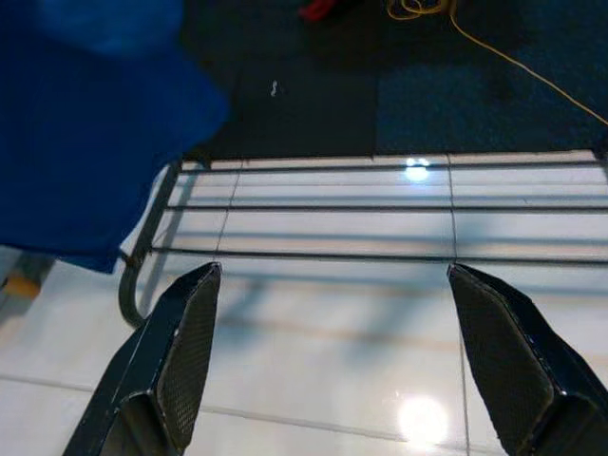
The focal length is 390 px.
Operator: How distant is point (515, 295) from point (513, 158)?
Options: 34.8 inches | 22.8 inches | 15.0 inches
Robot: 34.8 inches
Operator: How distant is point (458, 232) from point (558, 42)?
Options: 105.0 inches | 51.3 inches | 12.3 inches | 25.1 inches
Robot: 25.1 inches
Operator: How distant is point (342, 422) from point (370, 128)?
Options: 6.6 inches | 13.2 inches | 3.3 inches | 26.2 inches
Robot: 26.2 inches
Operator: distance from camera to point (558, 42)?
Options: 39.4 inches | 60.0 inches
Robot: 39.4 inches
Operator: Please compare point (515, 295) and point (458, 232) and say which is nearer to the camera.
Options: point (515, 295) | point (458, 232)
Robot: point (515, 295)
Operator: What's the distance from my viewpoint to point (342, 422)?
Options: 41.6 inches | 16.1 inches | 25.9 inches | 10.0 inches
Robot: 25.9 inches
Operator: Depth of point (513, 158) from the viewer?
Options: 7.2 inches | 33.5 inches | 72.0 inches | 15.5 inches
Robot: 33.5 inches
